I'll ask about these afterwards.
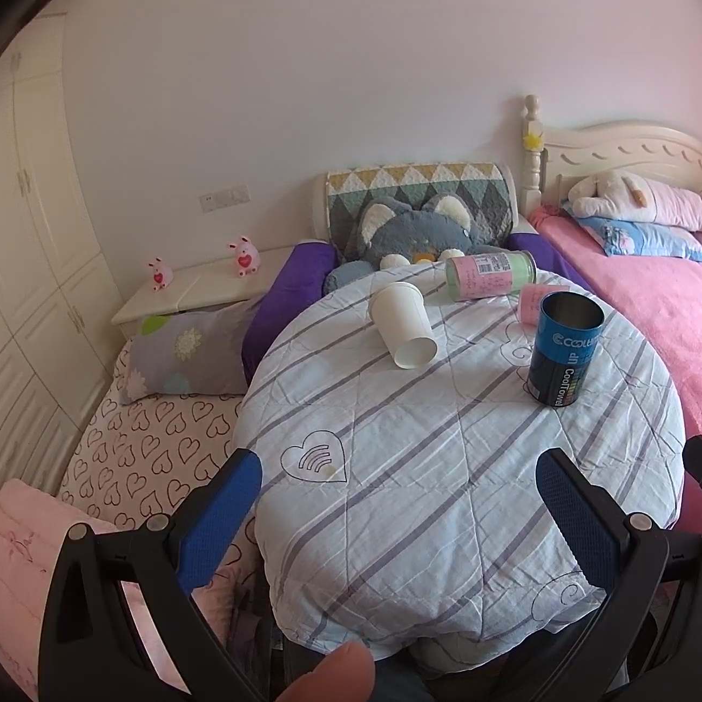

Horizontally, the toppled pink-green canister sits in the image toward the right.
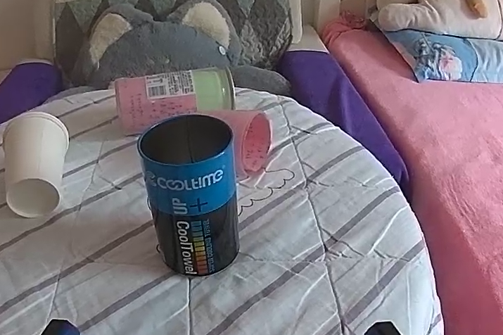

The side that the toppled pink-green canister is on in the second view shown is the left.
